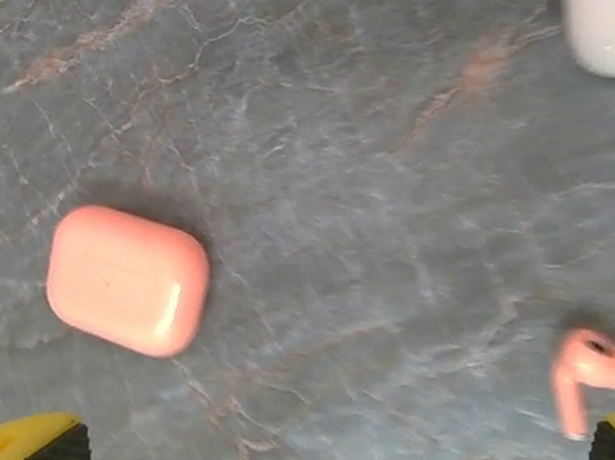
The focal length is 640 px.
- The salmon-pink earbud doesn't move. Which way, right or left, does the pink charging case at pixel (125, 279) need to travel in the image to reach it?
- Right.
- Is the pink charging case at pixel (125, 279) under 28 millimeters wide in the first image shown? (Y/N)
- N.
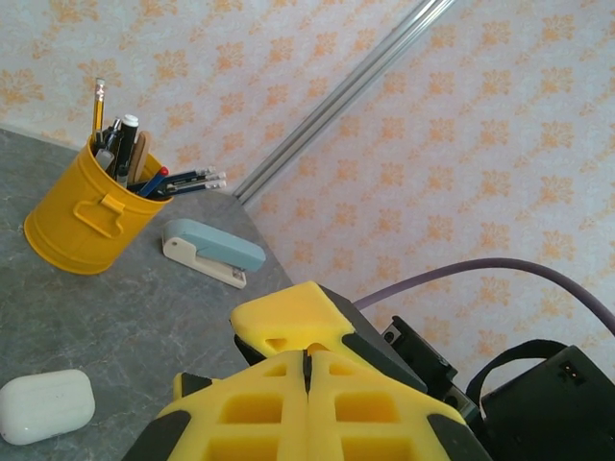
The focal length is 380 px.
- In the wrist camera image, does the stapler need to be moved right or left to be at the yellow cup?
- Left.
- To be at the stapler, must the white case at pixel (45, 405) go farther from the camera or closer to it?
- Farther.
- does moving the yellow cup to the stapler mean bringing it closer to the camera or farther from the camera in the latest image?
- Farther.
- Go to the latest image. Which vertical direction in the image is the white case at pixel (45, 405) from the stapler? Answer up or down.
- Down.
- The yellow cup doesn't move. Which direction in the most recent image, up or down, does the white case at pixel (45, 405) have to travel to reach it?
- Up.
